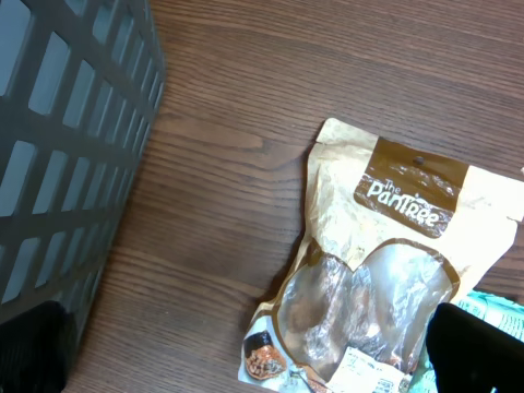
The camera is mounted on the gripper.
Prompt: Relative to the snack pouch @ (513,317), does the gripper go away from or toward it when sliding slightly left in the camera's view?
Response: away from

Prompt: Measured horizontally, which side edge of the photo is a longer distance from the brown Pantree snack bag @ (414,214): right or left?
Response: left

